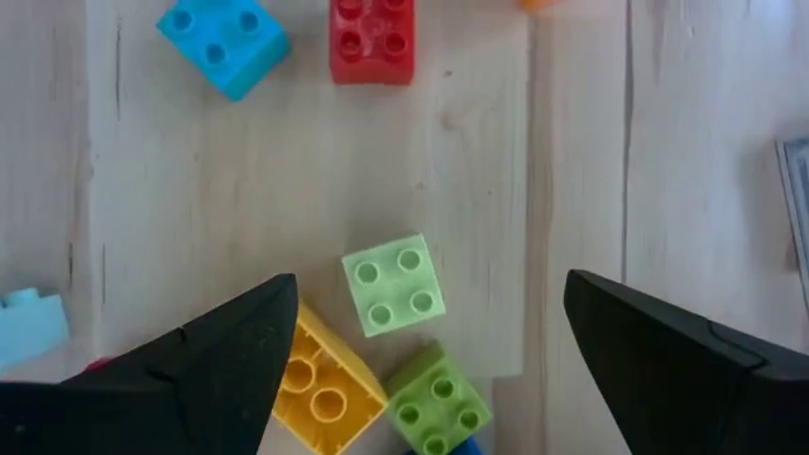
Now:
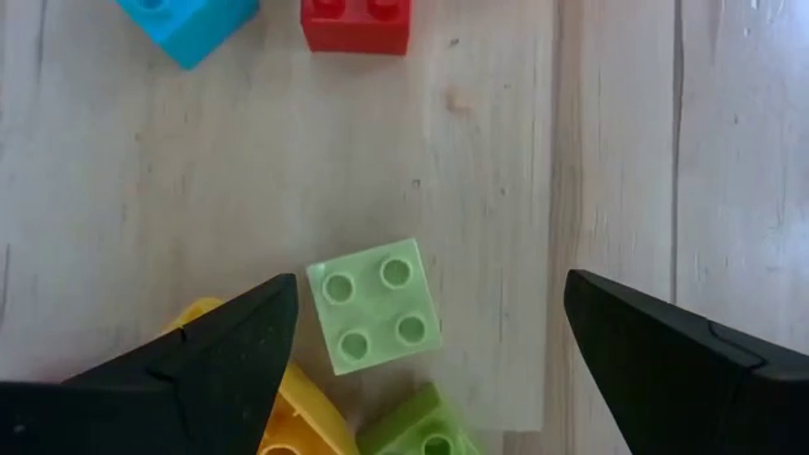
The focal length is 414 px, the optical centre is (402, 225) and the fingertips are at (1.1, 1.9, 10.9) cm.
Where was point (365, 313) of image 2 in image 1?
[387, 291]
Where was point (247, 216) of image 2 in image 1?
[288, 216]
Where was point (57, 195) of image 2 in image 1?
[138, 202]
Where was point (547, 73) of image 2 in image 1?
[524, 97]
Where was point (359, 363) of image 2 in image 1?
[384, 327]
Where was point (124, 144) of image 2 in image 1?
[186, 162]
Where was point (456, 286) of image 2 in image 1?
[454, 267]
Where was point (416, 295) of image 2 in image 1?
[425, 276]
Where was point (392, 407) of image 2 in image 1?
[407, 360]
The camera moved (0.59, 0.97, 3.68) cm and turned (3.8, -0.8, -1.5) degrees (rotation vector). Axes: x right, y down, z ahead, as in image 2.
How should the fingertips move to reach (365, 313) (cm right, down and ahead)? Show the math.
Match in image 1: (387, 291)
Lens distortion: small
Corrected for the turn = (387, 291) rotated by (-3.8, 0.8, 1.5) degrees = (391, 319)
Disparity in x = 391 - 365 = 26 px
Pixels from centre = 391 - 402 = -11 px
Depth = (focal length × move right - pixels from centre × move ahead) / disparity = (414 × 0.59 - (-11) × 3.68) / 26 = (244.26 - (-40.48)) / 26 = 284.74 / 26 = 11.0 cm
Right of the camera = (x - centre x) × depth / focal length = (365 - 402) × 11.0 / 414 = -1.0 cm
Down from the camera = (y - centre y) × depth / focal length = (313 - 225) × 11.0 / 414 = 2.3 cm
Offset = (right, down, depth) - fingertips = (-1.0, 2.3, 11.0) - (1.1, 1.9, 10.9) = (-2.1, 0.4, 0.1) cm
Between the fingers? maybe
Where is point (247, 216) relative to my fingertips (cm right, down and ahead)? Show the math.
Match in image 1: (288, 216)
Lens distortion: small
Corrected for the turn = (288, 216) rotated by (-3.8, 0.8, 1.5) degrees = (294, 241)
Disparity in x = 294 - 247 = 47 px
Pixels from centre = 294 - 402 = -108 px
Depth = (focal length × move right - pixels from centre × move ahead) / disparity = (414 × 0.59 - (-108) × 3.68) / 47 = (244.26 - (-397.44)) / 47 = 641.7 / 47 = 13.7 cm
Right of the camera = (x - centre x) × depth / focal length = (247 - 402) × 13.7 / 414 = -5.1 cm
Down from the camera = (y - centre y) × depth / focal length = (216 - 225) × 13.7 / 414 = -0.3 cm
Offset = (right, down, depth) - fingertips = (-5.1, -0.3, 13.7) - (1.1, 1.9, 10.9) = (-6.2, -2.2, 2.8) cm
Between the fingers? no
